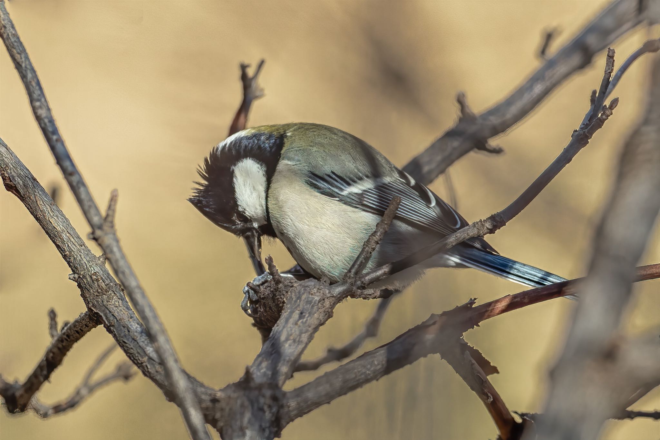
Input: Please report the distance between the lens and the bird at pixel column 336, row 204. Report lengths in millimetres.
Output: About 251 mm
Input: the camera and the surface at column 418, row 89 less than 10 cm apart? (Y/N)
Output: N
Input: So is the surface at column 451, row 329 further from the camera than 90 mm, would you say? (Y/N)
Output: Y
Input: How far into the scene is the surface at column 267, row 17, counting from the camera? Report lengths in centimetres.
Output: About 30.5 cm
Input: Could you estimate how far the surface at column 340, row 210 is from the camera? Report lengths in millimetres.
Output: About 250 mm
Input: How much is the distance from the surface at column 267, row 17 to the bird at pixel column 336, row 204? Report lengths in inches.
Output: About 3.8 in
